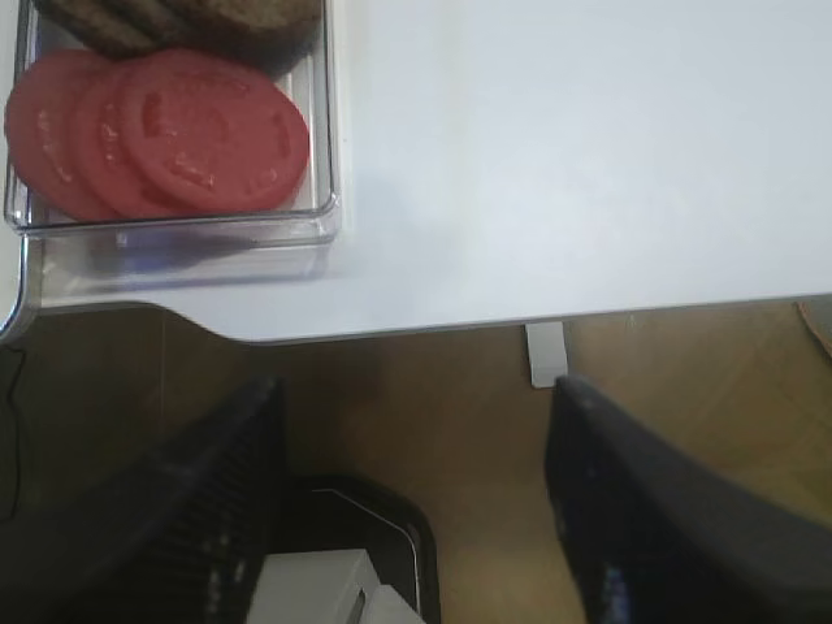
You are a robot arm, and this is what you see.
(1) Estimate the distance between the fingertips and the red tomato slice located at (212, 133). Reply in plain English.
Solution: The distance separating the red tomato slice located at (212, 133) from the fingertips is 203 mm.
